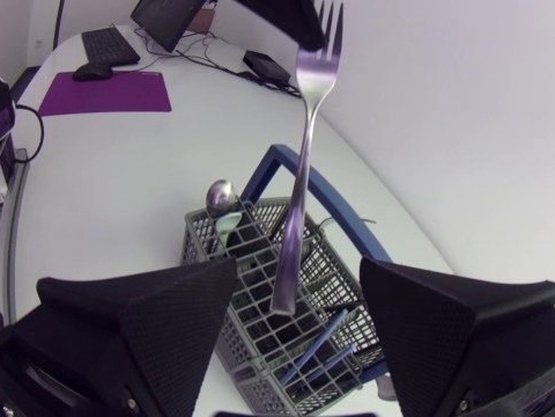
The depth of the surface at (417, 108) is 0.631 m.
The nearer to the camera, of the surface at (158, 136) and the spoon at (220, 198), is the spoon at (220, 198).
The surface at (457, 229) and the spoon at (220, 198) are 0.639 m apart.
The picture puts the surface at (174, 196) at a depth of 0.410 m.
Comparing how far the surface at (320, 328) and the surface at (463, 204) are from the camera, the nearer is the surface at (320, 328).
Of the surface at (457, 229) and the surface at (167, 283), the one in front from the camera's view is the surface at (167, 283).
